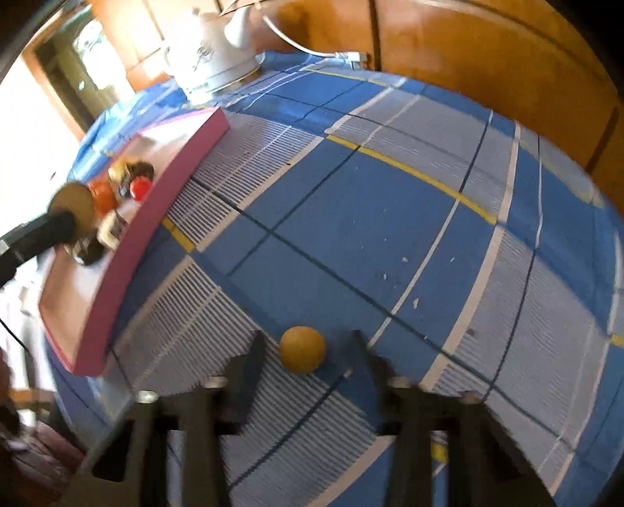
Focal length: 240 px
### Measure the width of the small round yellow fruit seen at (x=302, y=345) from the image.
roughly 0.022 m

